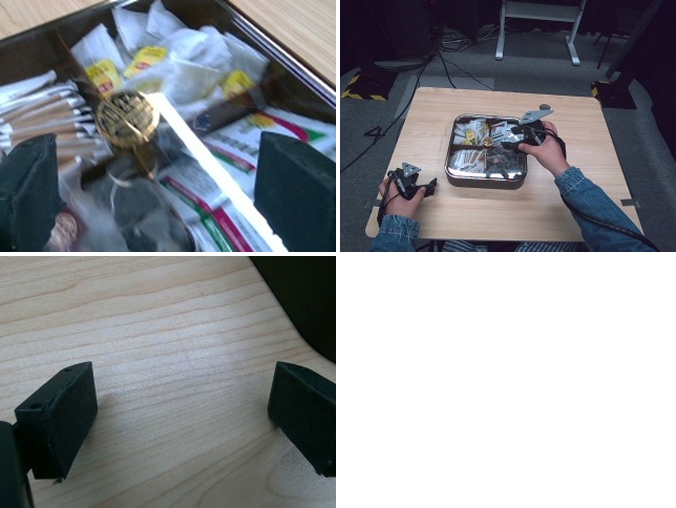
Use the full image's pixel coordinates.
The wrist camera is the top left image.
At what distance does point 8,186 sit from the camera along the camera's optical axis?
0.221ft

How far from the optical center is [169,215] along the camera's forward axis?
16.9cm

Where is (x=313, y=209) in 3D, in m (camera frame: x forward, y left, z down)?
(0.079, -0.032, 0.019)

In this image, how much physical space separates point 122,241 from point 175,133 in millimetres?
77

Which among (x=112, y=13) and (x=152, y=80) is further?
(x=112, y=13)

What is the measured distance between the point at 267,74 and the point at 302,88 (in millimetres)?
27

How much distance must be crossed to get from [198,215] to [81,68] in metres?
0.130

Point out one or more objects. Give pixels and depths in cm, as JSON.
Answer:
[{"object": "sachets", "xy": [5, 126], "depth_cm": 21.7}, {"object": "gold disc", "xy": [128, 119], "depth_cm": 17.0}, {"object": "tray", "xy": [335, 95], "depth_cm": 21.6}]

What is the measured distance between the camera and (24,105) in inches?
9.03

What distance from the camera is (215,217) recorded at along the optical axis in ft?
0.591

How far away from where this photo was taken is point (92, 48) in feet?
0.856

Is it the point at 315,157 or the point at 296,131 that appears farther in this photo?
the point at 296,131

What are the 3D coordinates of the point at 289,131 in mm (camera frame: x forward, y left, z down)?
(220, -75, 4)

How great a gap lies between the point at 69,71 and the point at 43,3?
6.42 inches

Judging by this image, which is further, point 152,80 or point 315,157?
point 152,80

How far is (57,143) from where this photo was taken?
20.0 cm

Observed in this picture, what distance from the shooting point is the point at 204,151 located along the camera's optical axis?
21.7cm

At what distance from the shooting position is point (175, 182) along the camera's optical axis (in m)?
0.203
